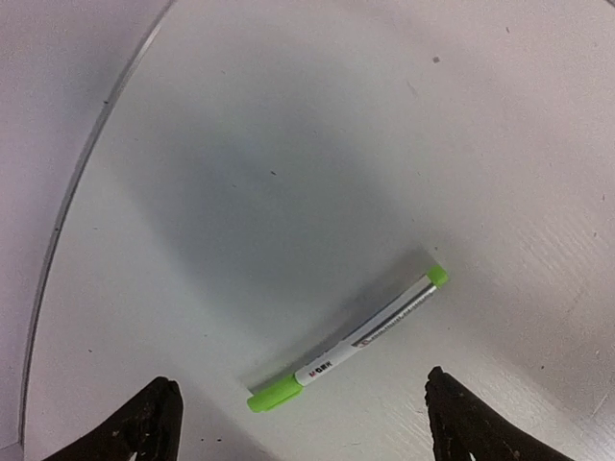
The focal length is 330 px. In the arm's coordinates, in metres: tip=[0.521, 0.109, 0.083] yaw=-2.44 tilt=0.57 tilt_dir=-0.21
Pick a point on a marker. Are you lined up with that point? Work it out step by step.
Marker: pixel (300, 389)
Spot straight below the gripper: (363, 322)
Error right in the picture: about -0.037 m
Error up in the picture: about -0.047 m
Picture right, in the arm's axes = (cos(yaw), sin(yaw)) = (cos(-2.44), sin(-2.44)) = (-0.764, -0.645)
Picture up, in the arm's axes = (-sin(yaw), cos(yaw)) = (0.645, -0.764)
Move = error right * picture right + error up * picture up = -0.037 * (-0.764, -0.645) + (-0.047) * (0.645, -0.764) = (-0.002, 0.060) m
Target = tip + move = (0.521, 0.109) + (-0.002, 0.060) = (0.519, 0.169) m
Distance to move = sqrt((-0.002)^2 + 0.060^2) = 0.060 m
Lined up (within 0.02 m)? 0.060 >= 0.02, so no
